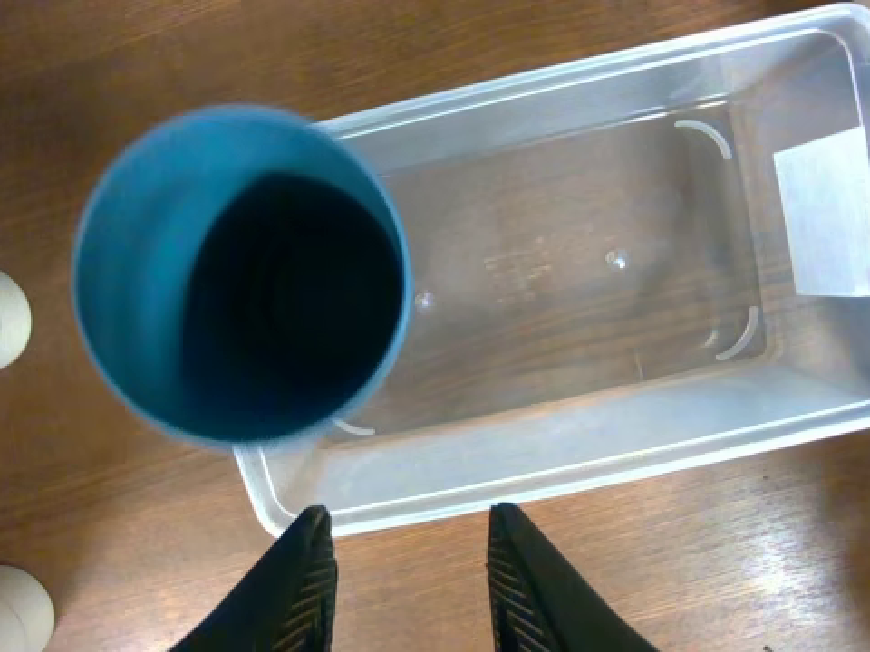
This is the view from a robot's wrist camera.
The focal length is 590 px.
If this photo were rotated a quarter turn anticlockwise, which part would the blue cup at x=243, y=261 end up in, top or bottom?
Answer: bottom
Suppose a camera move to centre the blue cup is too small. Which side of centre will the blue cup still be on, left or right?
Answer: left
